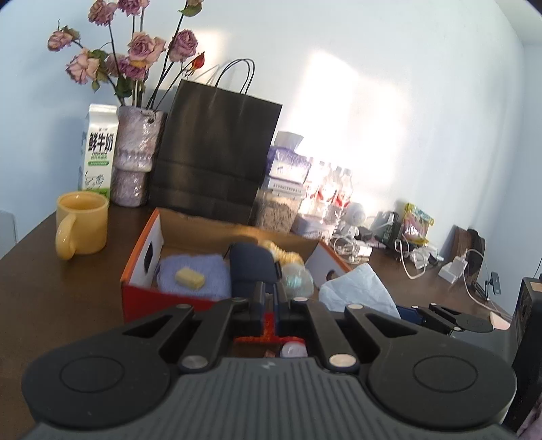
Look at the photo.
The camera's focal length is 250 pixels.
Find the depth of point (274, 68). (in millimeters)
The depth is 614 mm.
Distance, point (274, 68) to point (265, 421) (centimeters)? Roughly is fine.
I'd say 75 cm.
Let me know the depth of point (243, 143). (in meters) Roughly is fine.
Roughly 0.57 m.
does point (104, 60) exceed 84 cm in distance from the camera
no
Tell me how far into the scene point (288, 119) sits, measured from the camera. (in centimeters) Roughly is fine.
The camera is 68 cm from point (288, 119).
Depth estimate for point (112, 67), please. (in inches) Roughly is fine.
Looks like 16 in.
